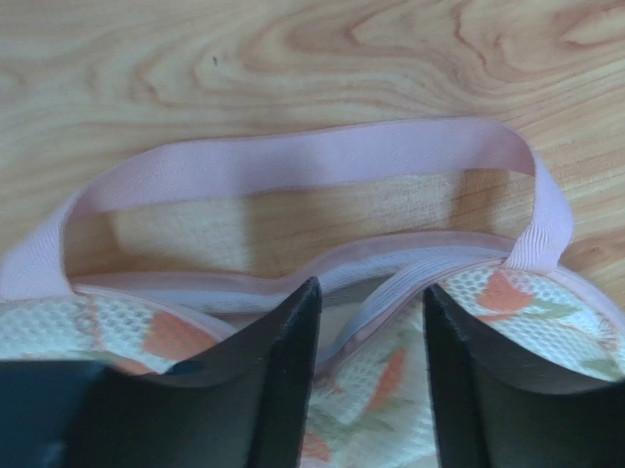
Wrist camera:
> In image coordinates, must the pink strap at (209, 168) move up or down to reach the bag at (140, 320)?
down
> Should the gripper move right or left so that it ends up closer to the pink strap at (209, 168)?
left
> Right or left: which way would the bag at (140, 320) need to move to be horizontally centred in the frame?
right
